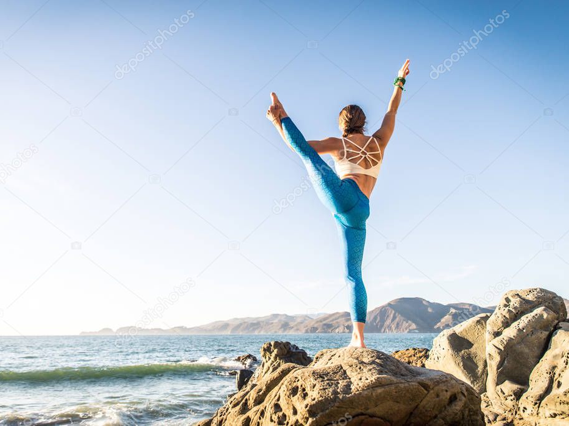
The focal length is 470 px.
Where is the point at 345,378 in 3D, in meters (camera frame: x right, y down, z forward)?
(0.52, 1.42, 4.03)

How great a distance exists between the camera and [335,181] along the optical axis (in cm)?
466

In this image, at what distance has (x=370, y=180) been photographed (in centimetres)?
507

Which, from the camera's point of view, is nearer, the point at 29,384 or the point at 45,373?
the point at 29,384

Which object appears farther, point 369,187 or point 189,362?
point 189,362

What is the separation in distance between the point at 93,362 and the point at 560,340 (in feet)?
112

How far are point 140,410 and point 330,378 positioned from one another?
36.6 ft

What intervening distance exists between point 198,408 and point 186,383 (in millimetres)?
8272

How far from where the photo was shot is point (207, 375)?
84.0ft

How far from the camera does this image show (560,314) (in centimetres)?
806

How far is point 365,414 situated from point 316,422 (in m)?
0.40

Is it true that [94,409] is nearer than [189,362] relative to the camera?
Yes

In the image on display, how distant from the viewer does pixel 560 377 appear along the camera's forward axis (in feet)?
20.2

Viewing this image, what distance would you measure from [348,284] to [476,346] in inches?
212

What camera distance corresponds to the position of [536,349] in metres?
7.43

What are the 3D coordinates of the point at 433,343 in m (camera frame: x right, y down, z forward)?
(3.21, 2.80, 10.13)

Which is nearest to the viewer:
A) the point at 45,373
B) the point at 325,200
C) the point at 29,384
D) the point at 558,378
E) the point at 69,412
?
the point at 325,200

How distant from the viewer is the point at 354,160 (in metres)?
4.96

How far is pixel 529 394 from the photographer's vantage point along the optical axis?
653 centimetres

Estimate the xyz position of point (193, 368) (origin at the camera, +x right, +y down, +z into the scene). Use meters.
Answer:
(-5.73, 9.81, 29.47)

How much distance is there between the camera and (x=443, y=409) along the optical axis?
421 cm

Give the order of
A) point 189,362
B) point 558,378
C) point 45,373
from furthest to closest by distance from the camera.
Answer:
point 189,362
point 45,373
point 558,378

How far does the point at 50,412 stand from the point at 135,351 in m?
42.2
